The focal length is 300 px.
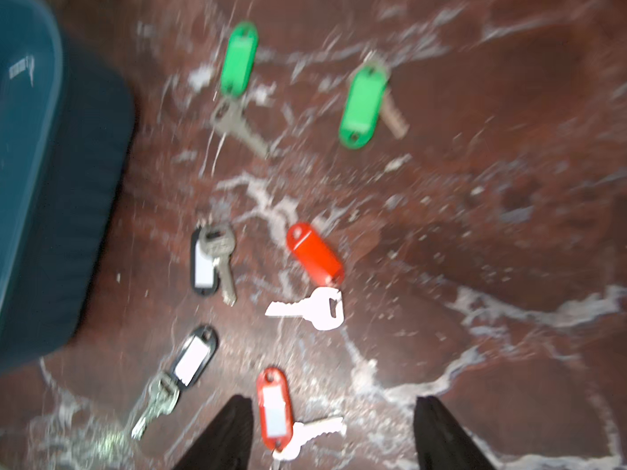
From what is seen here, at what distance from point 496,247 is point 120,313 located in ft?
0.90

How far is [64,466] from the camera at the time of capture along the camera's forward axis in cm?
25.4

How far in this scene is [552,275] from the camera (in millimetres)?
165

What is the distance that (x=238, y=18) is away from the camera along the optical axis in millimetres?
224

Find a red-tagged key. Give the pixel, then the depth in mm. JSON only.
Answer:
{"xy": [273, 406], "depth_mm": 204}

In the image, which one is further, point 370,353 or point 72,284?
point 72,284

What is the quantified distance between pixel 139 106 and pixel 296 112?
13.0cm

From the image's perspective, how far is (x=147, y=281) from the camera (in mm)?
239

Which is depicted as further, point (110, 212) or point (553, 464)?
point (110, 212)

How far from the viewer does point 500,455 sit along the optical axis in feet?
0.55

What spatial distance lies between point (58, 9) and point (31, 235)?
20.9cm

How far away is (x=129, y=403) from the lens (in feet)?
0.79

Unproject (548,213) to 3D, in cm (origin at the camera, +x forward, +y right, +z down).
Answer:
(16.6, 13.7, -1.2)

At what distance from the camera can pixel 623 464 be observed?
0.501ft

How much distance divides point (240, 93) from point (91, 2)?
162 mm

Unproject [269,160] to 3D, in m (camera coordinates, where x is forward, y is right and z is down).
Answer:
(0.214, -0.030, -0.049)

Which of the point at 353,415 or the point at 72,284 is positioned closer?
the point at 353,415

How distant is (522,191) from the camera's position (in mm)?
170
